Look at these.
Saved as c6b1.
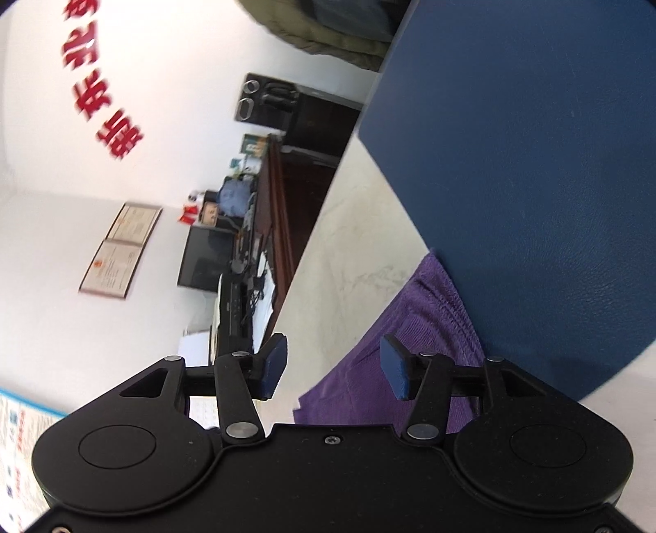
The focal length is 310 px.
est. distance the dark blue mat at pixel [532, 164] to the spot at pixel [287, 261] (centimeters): 81.3
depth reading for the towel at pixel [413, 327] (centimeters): 20.8
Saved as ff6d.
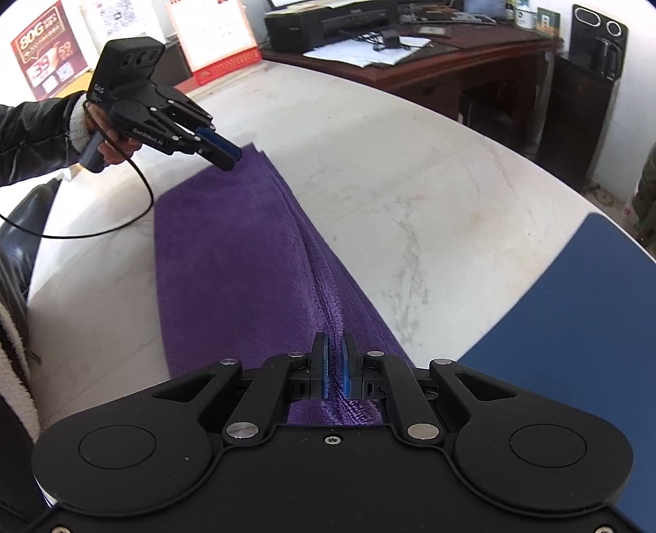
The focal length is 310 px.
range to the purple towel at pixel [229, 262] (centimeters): 22.7
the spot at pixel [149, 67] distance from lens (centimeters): 24.0
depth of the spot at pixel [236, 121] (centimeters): 45.9
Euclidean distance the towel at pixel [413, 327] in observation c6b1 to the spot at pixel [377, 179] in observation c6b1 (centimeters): 16.1
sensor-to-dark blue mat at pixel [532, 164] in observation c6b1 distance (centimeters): 13.3
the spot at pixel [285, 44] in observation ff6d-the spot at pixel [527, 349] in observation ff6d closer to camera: spot at pixel [527, 349] in observation ff6d
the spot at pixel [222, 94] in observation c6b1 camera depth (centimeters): 143.5
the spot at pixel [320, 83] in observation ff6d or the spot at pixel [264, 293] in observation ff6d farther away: spot at pixel [320, 83] in observation ff6d
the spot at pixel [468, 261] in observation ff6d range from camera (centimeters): 22.6
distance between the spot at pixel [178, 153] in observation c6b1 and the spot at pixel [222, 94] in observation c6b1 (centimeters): 47.4
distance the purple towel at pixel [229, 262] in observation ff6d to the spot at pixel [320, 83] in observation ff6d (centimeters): 43.6
